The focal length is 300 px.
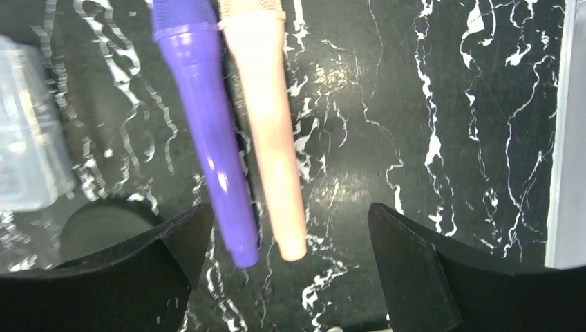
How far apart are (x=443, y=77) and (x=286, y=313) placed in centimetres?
28.1

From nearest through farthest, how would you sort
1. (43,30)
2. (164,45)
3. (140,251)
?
(140,251), (164,45), (43,30)

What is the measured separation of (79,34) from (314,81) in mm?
201

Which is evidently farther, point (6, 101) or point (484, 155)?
point (484, 155)

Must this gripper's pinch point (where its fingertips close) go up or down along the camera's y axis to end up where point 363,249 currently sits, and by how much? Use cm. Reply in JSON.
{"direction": "down", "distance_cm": 6.2}

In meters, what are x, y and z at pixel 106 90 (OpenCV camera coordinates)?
(-0.164, -0.069, 0.260)

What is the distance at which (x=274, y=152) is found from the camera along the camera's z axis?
9.61 inches

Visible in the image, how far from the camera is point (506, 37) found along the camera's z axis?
0.250m

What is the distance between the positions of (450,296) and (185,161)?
0.250 meters

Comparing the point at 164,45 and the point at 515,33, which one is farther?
the point at 515,33

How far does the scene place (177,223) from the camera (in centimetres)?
11.0

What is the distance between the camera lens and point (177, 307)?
10.4 cm

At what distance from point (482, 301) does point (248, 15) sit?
20.7 cm

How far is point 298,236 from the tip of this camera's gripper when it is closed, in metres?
0.127

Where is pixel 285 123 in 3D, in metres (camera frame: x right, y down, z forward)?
(-0.007, -0.036, 0.239)

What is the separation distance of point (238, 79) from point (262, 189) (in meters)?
0.102

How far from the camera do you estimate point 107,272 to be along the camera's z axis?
66 mm

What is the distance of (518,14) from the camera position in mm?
245

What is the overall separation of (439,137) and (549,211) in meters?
0.140

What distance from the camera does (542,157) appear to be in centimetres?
27.7

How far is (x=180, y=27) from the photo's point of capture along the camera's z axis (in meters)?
0.204

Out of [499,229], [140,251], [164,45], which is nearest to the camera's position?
[140,251]

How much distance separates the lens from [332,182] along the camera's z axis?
0.283 meters

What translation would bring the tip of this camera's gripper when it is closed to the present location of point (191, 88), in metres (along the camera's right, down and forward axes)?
(-0.075, -0.080, 0.076)

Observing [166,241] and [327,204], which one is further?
[327,204]

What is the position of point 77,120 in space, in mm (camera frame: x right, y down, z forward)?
(-195, -44, 267)

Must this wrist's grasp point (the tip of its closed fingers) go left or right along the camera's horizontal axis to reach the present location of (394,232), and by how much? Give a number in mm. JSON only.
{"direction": "right", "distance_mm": 39}
